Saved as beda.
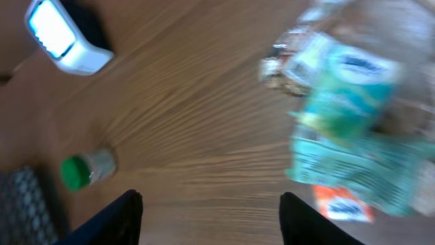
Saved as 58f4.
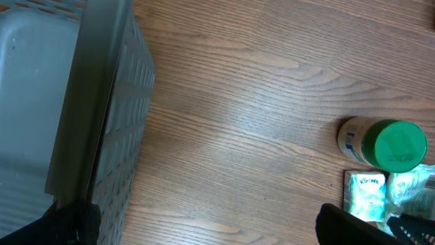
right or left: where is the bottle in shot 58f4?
right
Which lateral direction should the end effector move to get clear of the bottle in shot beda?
right
